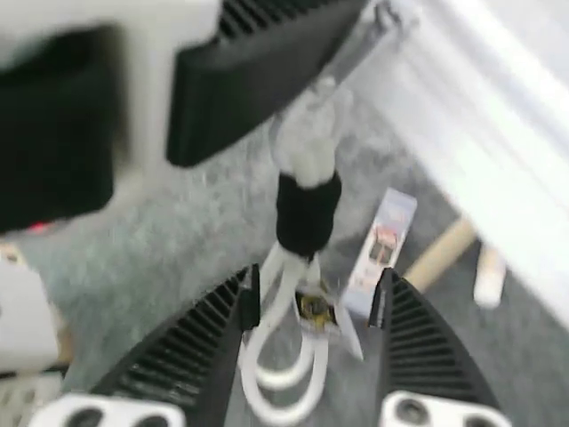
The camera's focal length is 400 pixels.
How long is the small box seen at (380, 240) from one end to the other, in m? 0.063m
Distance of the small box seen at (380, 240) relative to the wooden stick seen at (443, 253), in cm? 3.2cm
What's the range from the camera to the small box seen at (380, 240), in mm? 184mm
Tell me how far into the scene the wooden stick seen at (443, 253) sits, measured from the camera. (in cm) 19.0cm
